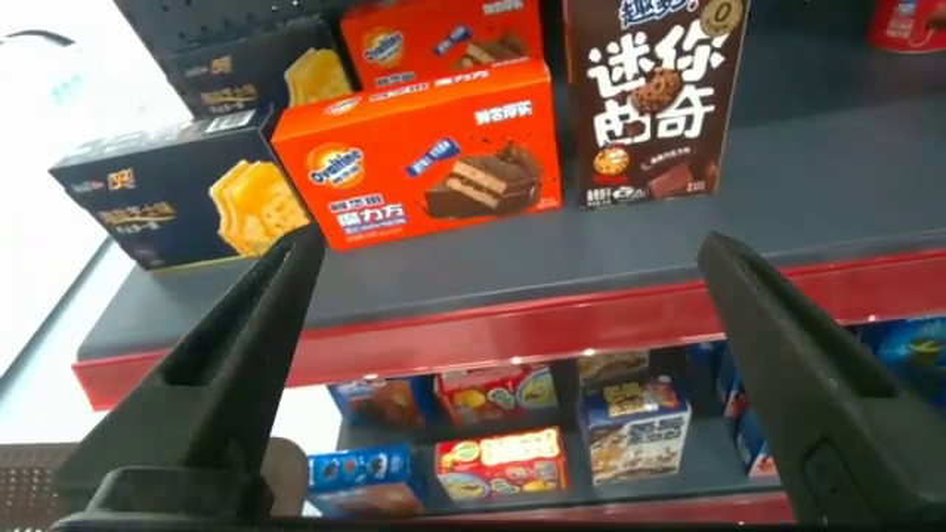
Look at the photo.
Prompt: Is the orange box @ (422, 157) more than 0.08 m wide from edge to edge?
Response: yes

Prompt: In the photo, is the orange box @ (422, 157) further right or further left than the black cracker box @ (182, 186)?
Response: right

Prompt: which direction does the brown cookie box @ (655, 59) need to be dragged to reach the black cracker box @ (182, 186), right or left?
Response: left

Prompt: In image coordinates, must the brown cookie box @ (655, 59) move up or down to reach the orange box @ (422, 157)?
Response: down

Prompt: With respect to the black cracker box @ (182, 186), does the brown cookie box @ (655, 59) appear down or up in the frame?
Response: up

